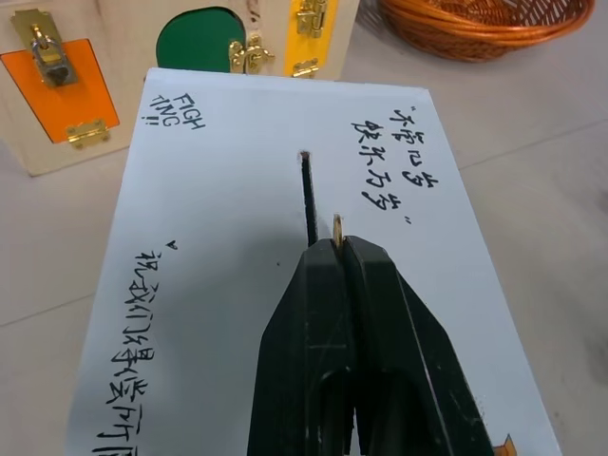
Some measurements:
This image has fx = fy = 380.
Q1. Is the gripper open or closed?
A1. The gripper looks closed, or very nearly so.

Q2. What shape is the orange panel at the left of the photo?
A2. It is roughly rectangular.

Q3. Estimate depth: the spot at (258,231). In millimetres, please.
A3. 116 millimeters.

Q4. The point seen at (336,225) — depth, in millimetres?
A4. 114 millimeters.

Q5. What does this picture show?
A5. A dark gripper reaches over a white sheet with black handwriting on it, with a wooden board fitted with brass latches and a woven basket behind.

